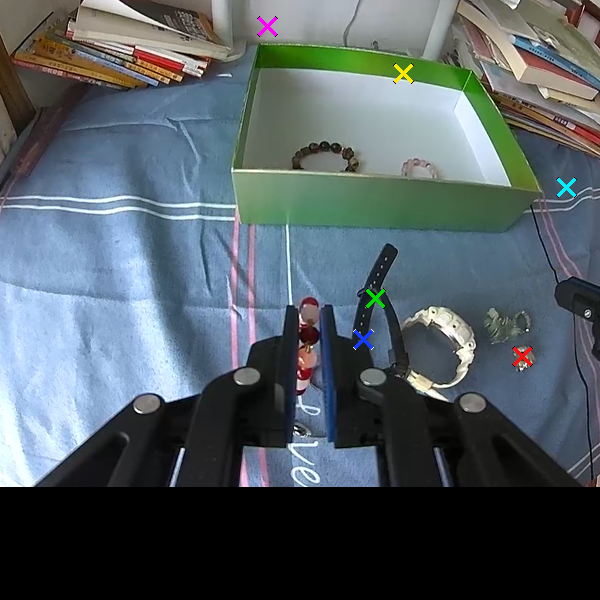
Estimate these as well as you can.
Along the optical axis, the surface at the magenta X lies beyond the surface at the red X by 235 mm.
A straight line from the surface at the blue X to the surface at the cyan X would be 378 mm long.
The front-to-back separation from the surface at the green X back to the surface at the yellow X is 101 mm.
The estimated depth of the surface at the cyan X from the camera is 340 mm.
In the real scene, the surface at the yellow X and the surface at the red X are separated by 347 mm, point to point.
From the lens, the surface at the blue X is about 238 mm away.
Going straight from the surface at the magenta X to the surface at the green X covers 484 mm.
